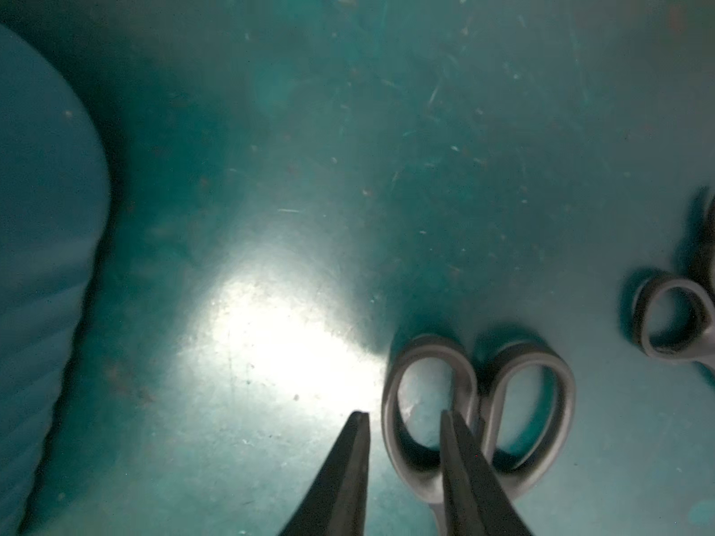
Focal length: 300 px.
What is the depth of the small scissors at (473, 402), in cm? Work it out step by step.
True span ≈ 7.2 cm
Endpoints: (440, 337), (521, 494)
Apparent span = √((521 - 440)² + (494 - 337)²) = 177 px
Distance = focal length · true span / apparent span = 300 · 7.2 / 177 = 12.2 cm
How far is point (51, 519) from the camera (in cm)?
13.0
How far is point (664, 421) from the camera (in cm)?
12.6
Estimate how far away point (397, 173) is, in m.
0.105
